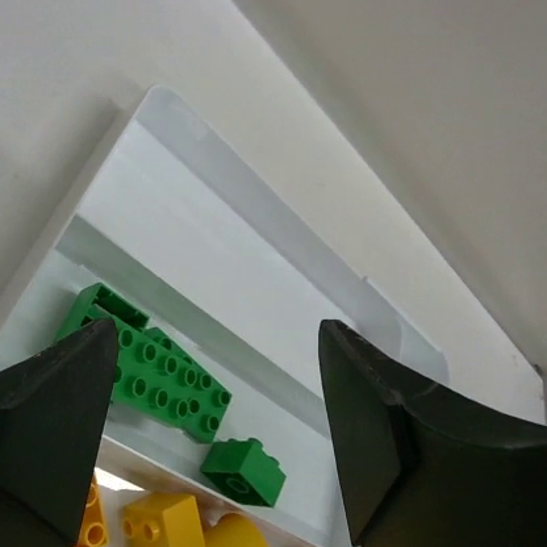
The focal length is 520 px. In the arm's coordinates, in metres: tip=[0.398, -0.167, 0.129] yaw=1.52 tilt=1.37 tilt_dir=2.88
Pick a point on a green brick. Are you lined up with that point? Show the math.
Green brick: pixel (243, 471)
Going straight down, the gripper lands at: (40, 385)
Gap right in the image ~ 0.096 m
Gap up in the image ~ -0.035 m
Image right, in the arm's axes = (cos(yaw), sin(yaw)) = (cos(1.52), sin(1.52)) = (0.051, 0.999)
Image up, in the arm's axes = (-sin(yaw), cos(yaw)) = (-0.999, 0.051)
Move = gap right * image right + gap up * image up = 0.096 * (0.051, 0.999) + (-0.035) * (-0.999, 0.051) = (0.040, 0.094) m
Target = tip + move = (0.398, -0.167) + (0.040, 0.094) = (0.438, -0.073) m
Distance to move = sqrt(0.040**2 + 0.094**2) = 0.102 m
Lined up (within 0.02 m)? 0.102 >= 0.02, so no
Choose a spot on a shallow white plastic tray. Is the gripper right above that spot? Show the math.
Shallow white plastic tray: pixel (167, 220)
Going straight down, the gripper lands at: (40, 385)
Gap right in the image ~ 0.061 m
Gap up in the image ~ 0.105 m
Image right, in the arm's axes = (cos(yaw), sin(yaw)) = (cos(1.52), sin(1.52)) = (0.051, 0.999)
Image up, in the arm's axes = (-sin(yaw), cos(yaw)) = (-0.999, 0.051)
Move = gap right * image right + gap up * image up = 0.061 * (0.051, 0.999) + 0.105 * (-0.999, 0.051) = (-0.102, 0.066) m
Target = tip + move = (0.398, -0.167) + (-0.102, 0.066) = (0.296, -0.101) m
Distance to move = sqrt((-0.102)**2 + 0.066**2) = 0.121 m
Lined up (within 0.02 m)? 0.121 >= 0.02, so no
